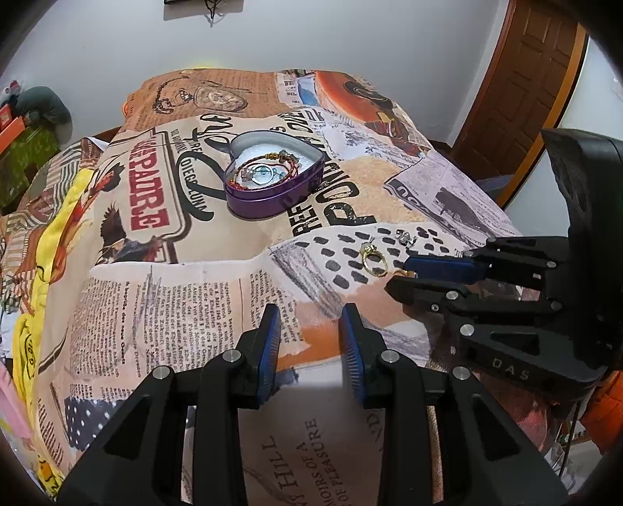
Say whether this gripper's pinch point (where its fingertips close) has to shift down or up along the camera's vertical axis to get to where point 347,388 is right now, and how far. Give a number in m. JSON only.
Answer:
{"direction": "down", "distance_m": 0.030}

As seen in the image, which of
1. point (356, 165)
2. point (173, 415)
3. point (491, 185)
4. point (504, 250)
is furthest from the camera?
point (491, 185)

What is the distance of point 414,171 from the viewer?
30.9cm

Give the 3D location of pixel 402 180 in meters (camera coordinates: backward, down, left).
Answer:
(-0.265, -0.085, -0.109)

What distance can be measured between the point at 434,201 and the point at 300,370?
26.2 cm

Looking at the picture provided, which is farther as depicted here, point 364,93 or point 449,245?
point 364,93

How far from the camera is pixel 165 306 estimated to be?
13.8cm

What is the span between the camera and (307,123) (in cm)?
35.3

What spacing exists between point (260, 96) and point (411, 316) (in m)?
0.63

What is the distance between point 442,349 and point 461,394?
0.07 metres

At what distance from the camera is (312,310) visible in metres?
0.14

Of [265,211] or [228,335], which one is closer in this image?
[228,335]

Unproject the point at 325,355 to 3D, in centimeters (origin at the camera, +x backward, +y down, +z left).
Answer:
(-11.3, 5.3, -0.7)

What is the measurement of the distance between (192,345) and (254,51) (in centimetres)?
142.0

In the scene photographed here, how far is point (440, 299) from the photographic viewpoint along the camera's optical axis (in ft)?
0.39

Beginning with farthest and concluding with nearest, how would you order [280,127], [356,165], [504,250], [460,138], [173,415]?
[460,138] > [280,127] > [356,165] > [504,250] > [173,415]

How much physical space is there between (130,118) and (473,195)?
2.175 ft

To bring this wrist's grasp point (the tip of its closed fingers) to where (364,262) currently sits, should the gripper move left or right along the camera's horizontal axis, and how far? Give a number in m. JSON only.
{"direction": "right", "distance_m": 0.037}

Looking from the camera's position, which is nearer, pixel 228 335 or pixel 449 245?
pixel 228 335

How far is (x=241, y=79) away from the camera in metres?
0.54

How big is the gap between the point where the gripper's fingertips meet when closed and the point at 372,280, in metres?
0.05

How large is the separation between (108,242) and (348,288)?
211 mm

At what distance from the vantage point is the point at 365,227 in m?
0.19

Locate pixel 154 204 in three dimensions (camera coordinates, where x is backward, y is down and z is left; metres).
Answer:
(-0.198, -0.046, 0.156)

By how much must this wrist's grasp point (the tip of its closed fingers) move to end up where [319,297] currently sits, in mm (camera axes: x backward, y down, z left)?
(-11, -7, -5)

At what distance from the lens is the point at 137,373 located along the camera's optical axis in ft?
0.34

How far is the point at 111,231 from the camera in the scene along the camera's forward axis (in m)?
0.17
